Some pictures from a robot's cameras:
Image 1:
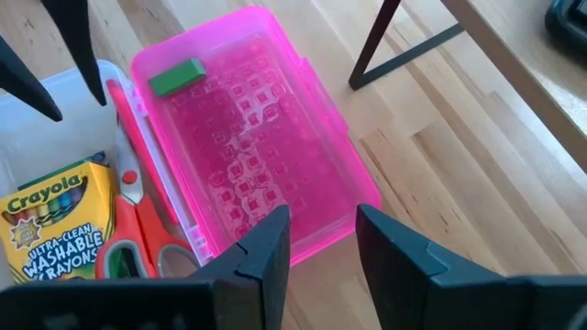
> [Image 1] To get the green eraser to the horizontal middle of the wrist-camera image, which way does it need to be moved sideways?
right
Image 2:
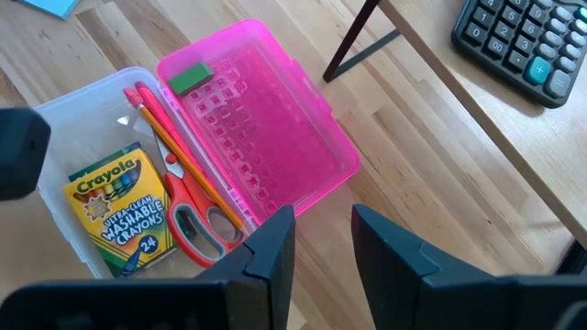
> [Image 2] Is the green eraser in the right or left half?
left
